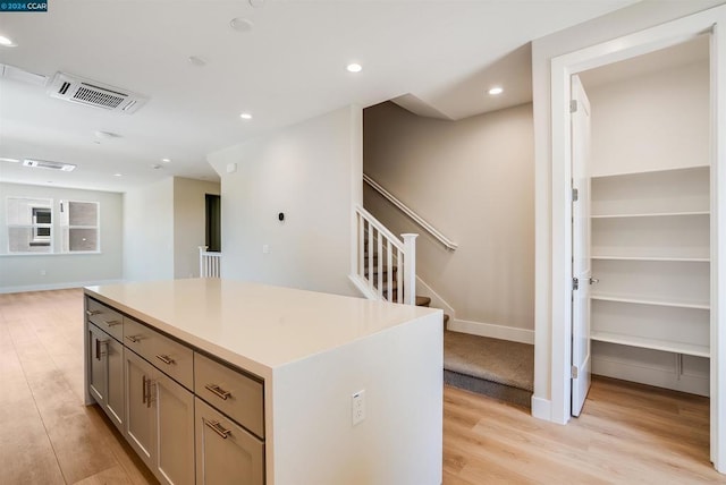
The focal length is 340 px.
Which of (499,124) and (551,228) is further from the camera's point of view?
(499,124)

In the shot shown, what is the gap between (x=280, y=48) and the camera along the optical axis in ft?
8.05

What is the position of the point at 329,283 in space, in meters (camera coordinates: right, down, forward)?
(-0.37, 0.46, 3.80)

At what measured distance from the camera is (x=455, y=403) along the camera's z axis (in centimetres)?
255

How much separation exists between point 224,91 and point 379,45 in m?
1.59

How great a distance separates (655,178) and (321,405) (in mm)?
3171

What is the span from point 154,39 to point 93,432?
260 cm

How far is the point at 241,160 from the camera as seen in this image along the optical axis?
4969 mm

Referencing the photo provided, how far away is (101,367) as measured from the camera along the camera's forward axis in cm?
224

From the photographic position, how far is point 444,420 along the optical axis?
7.53 feet

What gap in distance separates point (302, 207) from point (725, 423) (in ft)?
12.2

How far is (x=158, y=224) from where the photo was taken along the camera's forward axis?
25.6 ft

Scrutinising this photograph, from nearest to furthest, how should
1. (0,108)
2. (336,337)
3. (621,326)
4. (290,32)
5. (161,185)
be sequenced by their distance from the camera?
(336,337)
(290,32)
(621,326)
(0,108)
(161,185)

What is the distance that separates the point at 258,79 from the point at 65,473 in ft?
9.65

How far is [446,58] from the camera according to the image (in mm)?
2605

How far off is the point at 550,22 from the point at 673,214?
5.28 ft

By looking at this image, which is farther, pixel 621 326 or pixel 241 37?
pixel 621 326

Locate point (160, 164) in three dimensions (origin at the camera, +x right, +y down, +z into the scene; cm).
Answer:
(-364, -140, 614)

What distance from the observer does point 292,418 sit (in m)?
0.95

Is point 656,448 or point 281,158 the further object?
point 281,158

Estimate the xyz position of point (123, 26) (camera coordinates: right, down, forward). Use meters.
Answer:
(-1.53, -1.37, 2.17)

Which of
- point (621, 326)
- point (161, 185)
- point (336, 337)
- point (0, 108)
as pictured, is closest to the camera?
point (336, 337)

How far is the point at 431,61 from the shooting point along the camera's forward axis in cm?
265
